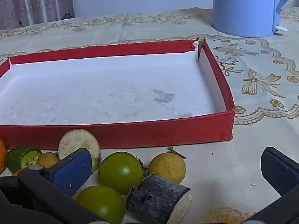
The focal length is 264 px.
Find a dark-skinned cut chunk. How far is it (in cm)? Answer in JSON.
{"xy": [158, 200], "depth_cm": 15.6}
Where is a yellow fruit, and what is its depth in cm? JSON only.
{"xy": [166, 167], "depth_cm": 19.6}
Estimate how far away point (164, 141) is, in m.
0.243
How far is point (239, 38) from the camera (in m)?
0.514
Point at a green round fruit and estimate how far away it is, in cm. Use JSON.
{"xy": [120, 169], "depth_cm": 18.8}
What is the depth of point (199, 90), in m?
0.332
